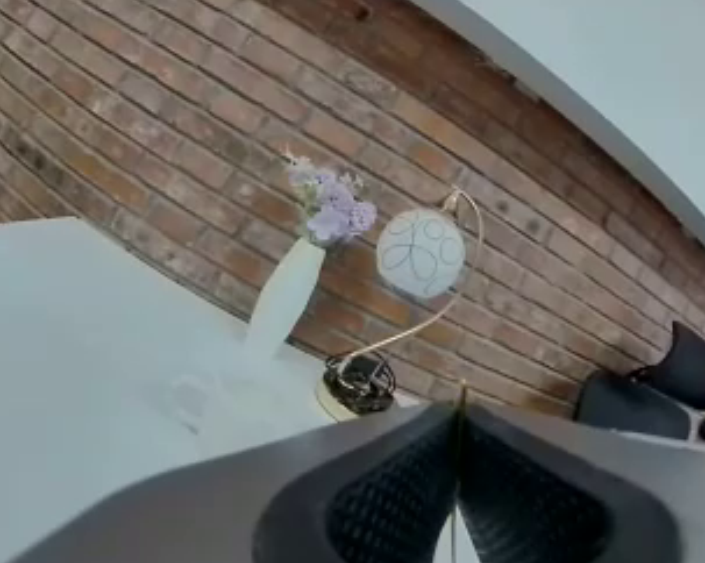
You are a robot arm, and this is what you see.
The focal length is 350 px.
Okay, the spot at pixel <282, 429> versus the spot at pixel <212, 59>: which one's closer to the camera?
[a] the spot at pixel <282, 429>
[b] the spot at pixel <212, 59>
a
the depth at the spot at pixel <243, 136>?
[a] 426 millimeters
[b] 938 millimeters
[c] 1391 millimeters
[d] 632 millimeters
d
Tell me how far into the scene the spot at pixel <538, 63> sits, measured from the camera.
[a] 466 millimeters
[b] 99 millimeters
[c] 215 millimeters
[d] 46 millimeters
a
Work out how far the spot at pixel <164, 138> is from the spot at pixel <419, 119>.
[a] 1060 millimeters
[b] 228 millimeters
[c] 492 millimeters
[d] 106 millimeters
c
